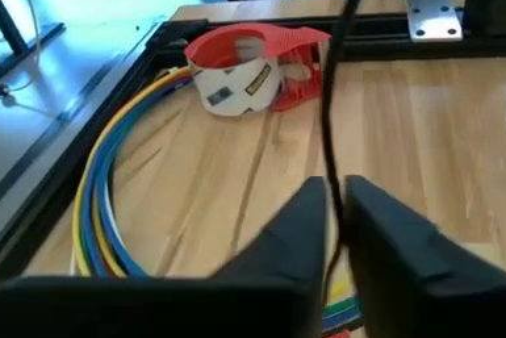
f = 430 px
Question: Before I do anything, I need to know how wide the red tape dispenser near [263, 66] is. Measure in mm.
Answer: 114 millimeters

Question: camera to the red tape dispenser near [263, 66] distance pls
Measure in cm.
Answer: 37.9 centimeters

